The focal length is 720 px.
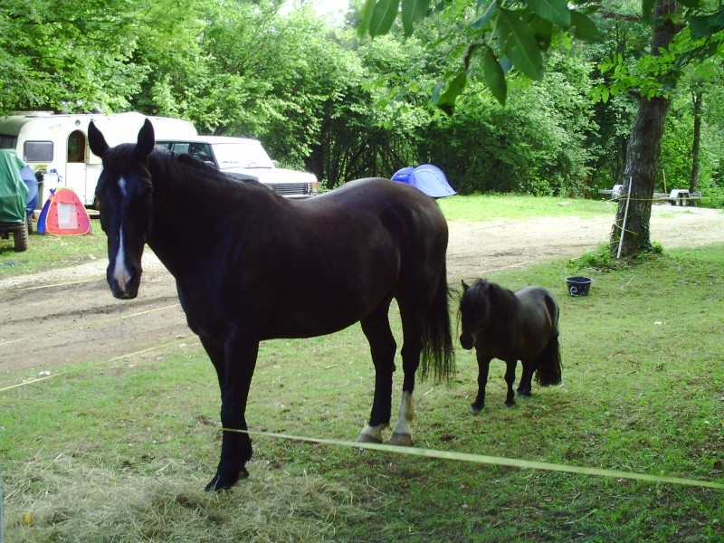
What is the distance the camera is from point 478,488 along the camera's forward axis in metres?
3.95

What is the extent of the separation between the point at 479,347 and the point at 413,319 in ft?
1.83

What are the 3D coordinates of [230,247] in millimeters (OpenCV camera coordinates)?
(-695, -127, 3783)

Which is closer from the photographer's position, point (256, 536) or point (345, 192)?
point (256, 536)

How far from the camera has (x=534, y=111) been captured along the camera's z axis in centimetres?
2655

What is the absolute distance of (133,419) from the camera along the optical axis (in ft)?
17.4

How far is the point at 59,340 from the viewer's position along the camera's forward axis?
795 centimetres

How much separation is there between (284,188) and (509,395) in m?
11.8

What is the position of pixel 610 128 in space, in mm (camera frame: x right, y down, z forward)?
(11560, -6633, 33344)

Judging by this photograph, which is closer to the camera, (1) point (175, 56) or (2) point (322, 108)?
(1) point (175, 56)

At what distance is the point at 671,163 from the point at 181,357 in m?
32.5

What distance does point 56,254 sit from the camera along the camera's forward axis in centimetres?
1328

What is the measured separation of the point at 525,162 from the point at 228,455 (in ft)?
82.3

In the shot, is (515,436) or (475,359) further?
(475,359)

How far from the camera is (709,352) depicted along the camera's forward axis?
21.5 ft

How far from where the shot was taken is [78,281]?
11.1 meters

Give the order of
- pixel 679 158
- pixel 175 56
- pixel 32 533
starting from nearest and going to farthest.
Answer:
pixel 32 533
pixel 175 56
pixel 679 158

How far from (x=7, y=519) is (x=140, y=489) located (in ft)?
2.13

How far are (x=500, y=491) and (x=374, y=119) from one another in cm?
2253

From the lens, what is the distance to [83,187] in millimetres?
17922

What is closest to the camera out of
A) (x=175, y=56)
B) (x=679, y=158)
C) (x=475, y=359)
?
(x=475, y=359)

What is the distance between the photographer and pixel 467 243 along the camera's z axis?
14.8m

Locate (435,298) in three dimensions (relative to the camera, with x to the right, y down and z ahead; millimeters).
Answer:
(531, 192, 5156)
